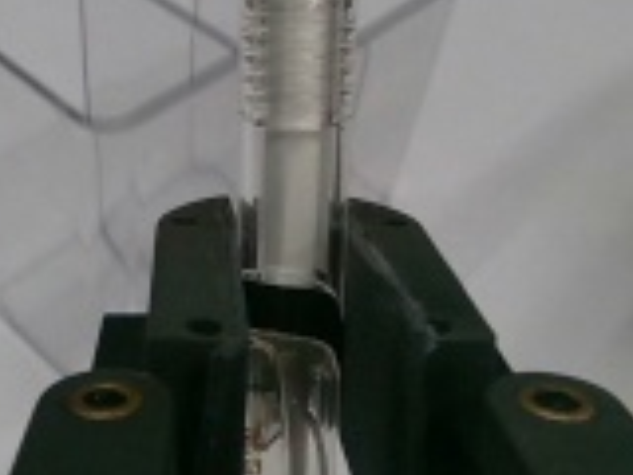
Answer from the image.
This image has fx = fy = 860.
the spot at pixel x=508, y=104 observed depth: 34 centimetres
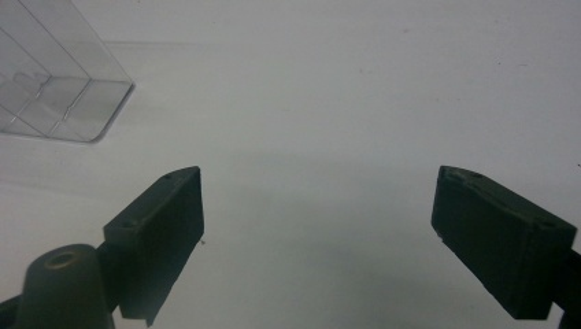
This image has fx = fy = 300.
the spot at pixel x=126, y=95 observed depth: 22 centimetres
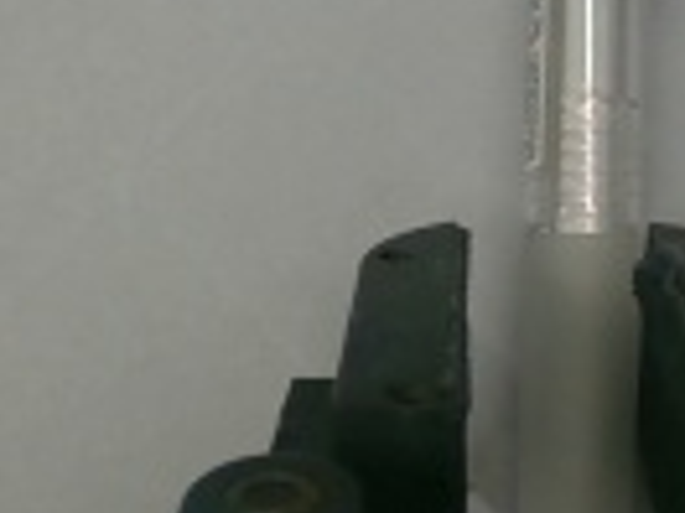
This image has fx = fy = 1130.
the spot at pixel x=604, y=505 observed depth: 9 centimetres
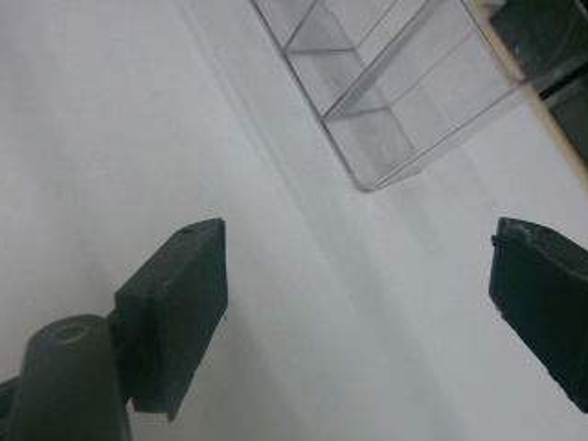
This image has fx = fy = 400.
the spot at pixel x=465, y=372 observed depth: 18 centimetres
